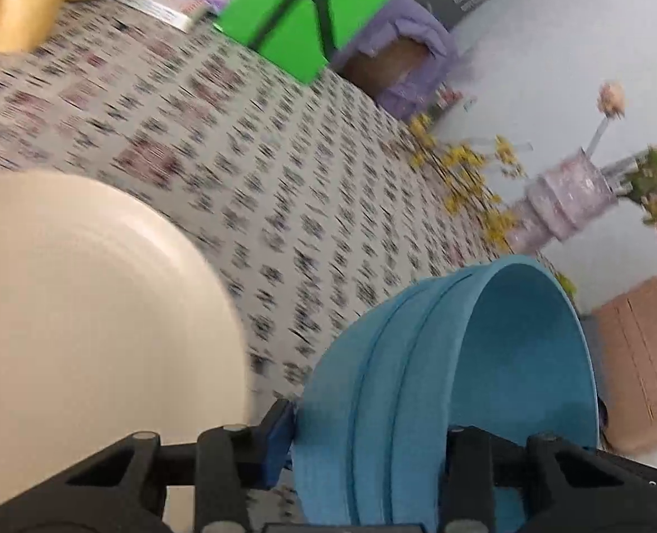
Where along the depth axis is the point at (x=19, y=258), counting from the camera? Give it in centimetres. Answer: Around 18.8 centimetres
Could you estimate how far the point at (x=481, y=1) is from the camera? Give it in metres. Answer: Around 2.463 metres
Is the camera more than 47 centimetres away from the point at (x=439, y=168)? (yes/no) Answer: Yes
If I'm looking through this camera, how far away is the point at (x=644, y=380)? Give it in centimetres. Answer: Around 56.6 centimetres
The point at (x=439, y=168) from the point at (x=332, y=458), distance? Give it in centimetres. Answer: Around 63.5 centimetres
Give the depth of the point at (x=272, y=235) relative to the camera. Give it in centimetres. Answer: Around 34.5 centimetres
